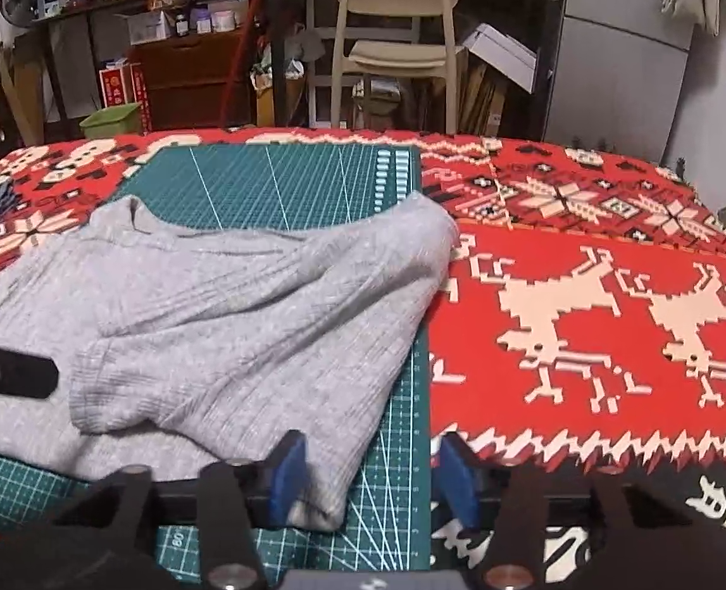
Please report the distance between the lens and the spot at pixel (247, 447). From the viewpoint of this photo, the spot at pixel (247, 447) is 0.191 m away.
Quick sanity check: the spot at pixel (423, 95) more than 2 m out from the camera? No
Please tell me the depth of the spot at pixel (639, 338) as seen from the camera. The depth of the spot at pixel (639, 338) is 0.260 m.
What's the as-the-crow-flies distance from the spot at pixel (639, 338) to the spot at pixel (690, 343)? The spot at pixel (639, 338) and the spot at pixel (690, 343) sit about 0.041 m from each other.
How far from the camera would you say the spot at pixel (613, 211) is? In this image, the depth of the spot at pixel (613, 211) is roughly 0.392 m.
Please identify which of the spot at pixel (690, 343) and the spot at pixel (449, 414) is nearest the camera. The spot at pixel (690, 343) and the spot at pixel (449, 414) differ in depth, and the closer of them is the spot at pixel (449, 414).
What distance is the spot at pixel (531, 511) from the camera at? From the viewpoint of this photo, the spot at pixel (531, 511) is 0.070 m away.
